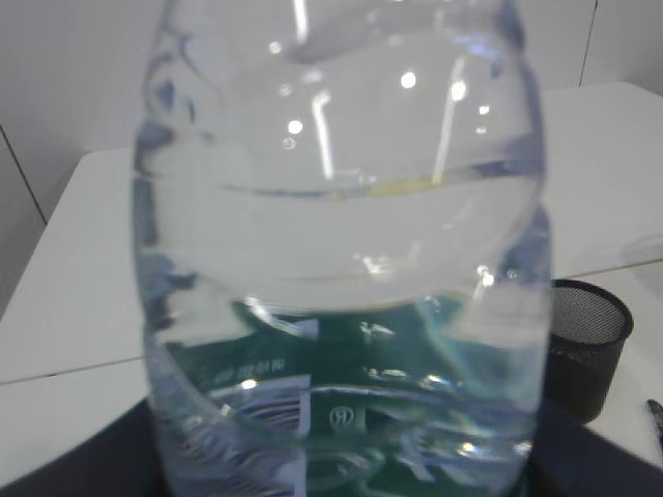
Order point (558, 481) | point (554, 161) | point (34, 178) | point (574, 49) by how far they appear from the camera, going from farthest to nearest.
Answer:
point (574, 49) → point (34, 178) → point (554, 161) → point (558, 481)

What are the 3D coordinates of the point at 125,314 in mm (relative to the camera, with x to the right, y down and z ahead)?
(-254, 102, 628)

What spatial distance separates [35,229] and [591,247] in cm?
101.3

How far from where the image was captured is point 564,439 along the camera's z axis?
0.244 feet

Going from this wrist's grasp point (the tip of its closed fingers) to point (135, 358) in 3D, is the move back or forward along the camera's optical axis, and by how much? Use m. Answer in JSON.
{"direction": "forward", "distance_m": 0.447}

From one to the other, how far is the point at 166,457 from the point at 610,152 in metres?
0.962

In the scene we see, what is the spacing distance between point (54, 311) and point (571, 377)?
0.588m

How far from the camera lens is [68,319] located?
62.9 centimetres

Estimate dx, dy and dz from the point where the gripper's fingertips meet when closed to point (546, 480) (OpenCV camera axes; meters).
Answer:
(0.024, -0.001, -0.057)

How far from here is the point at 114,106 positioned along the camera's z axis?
97.4 cm

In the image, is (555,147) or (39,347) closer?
(39,347)

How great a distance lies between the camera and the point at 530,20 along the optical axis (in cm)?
104.2

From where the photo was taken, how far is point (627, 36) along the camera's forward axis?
3.635 ft

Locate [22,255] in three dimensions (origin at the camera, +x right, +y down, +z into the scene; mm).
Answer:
(-647, 50, 1072)

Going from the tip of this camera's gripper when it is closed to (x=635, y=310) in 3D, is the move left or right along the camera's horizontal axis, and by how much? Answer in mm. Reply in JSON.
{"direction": "right", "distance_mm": 333}

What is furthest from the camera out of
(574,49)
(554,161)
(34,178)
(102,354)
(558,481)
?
(574,49)

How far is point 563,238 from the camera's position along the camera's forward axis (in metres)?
0.686

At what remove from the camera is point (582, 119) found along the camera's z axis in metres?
0.999

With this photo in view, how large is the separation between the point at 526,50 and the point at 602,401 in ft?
2.739

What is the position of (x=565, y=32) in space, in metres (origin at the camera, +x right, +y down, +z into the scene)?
(0.485, -0.415, 1.074)

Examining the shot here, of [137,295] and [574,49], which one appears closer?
[137,295]

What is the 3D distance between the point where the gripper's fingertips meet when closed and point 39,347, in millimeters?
590

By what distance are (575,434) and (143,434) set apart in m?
0.064

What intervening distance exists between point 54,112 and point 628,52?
46.98 inches

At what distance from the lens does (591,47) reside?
1.103m

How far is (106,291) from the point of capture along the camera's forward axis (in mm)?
670

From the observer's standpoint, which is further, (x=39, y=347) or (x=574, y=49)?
(x=574, y=49)
